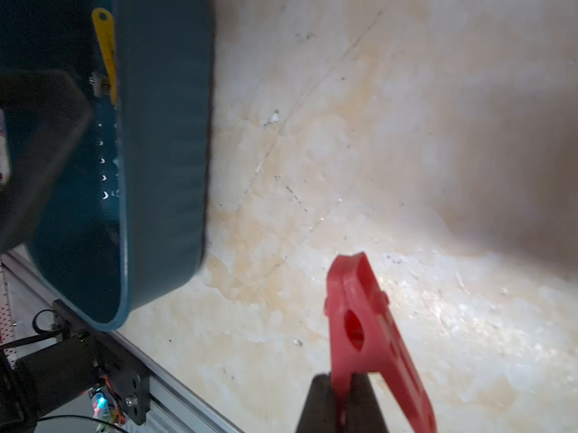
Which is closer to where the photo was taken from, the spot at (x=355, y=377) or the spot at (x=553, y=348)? spot at (x=355, y=377)
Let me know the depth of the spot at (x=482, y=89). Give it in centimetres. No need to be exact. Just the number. 12
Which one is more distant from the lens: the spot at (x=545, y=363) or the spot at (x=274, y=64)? spot at (x=274, y=64)
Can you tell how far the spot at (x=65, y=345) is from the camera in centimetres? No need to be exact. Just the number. 38
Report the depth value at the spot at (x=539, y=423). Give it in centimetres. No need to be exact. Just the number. 13
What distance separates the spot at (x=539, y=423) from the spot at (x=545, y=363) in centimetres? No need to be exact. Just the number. 3
